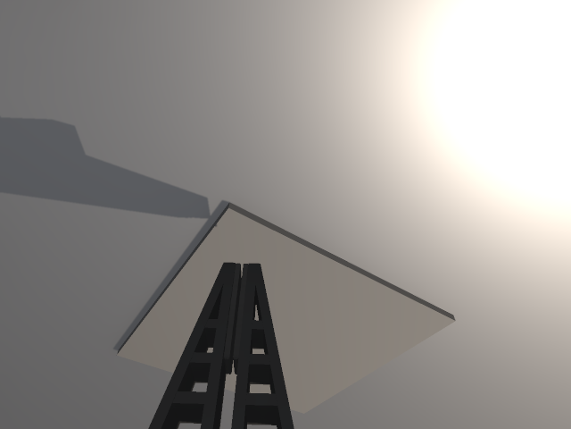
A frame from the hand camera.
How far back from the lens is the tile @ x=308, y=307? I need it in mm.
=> 161mm.
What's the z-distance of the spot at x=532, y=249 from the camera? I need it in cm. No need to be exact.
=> 14cm.
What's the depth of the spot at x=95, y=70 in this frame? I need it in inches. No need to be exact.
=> 4in.
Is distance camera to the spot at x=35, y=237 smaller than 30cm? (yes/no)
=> Yes.
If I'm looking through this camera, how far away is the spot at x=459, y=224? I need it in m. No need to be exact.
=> 0.14m.
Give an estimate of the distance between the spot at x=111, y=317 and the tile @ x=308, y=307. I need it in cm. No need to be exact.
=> 8cm.
